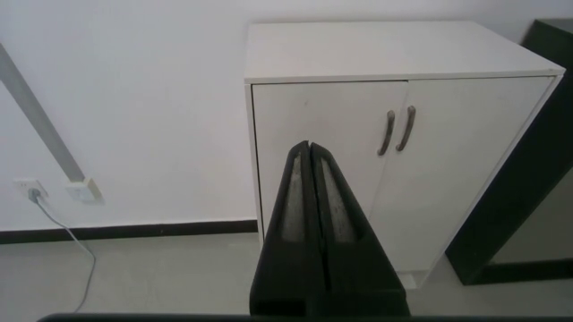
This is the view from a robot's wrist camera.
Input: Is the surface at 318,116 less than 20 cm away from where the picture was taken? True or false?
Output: false
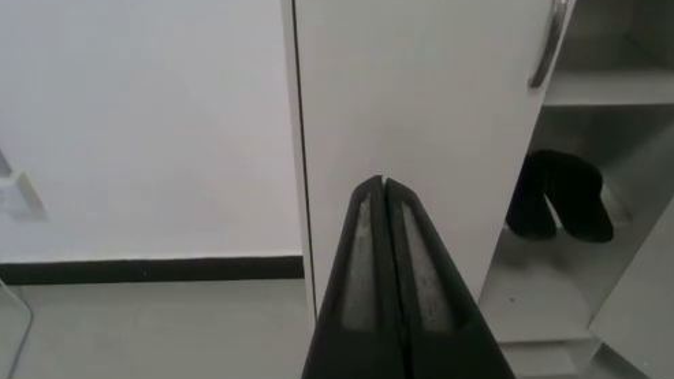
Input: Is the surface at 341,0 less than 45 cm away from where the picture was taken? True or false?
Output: true
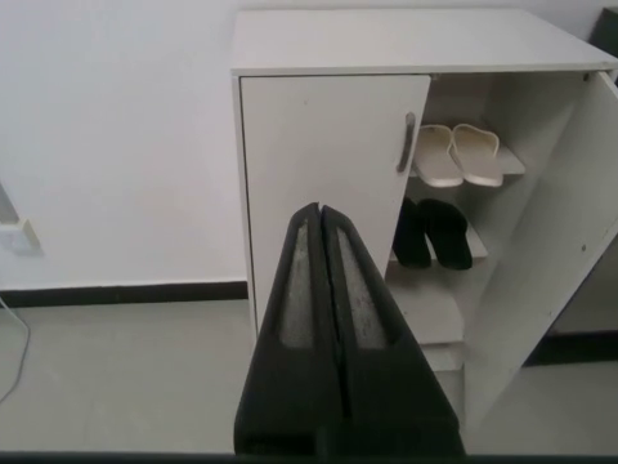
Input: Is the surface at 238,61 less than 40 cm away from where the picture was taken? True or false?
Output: false
